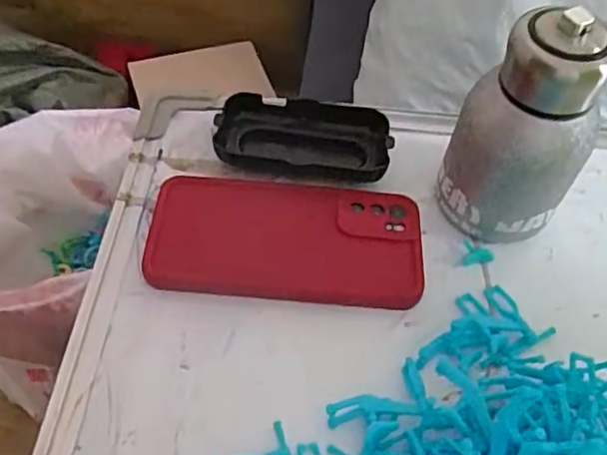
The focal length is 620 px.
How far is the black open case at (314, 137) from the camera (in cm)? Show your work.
Edges: (213, 123), (394, 145)
Actual span parallel to the image plane: about 11.9 cm
Apparent span = sqrt((394 - 213)^2 + (145 - 123)^2) = 182 px
Distance from the camera = focal length * actual span / apparent span = 620 * 11.9 / 182 = 40.5 cm
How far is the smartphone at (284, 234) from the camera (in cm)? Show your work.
Edges: (148, 229), (423, 253)
Actual span parallel to the image plane: about 16.5 cm
Apparent span = sqrt((423 - 148)^2 + (253 - 229)^2) = 276 px
Distance from the camera = focal length * actual span / apparent span = 620 * 16.5 / 276 = 37.1 cm
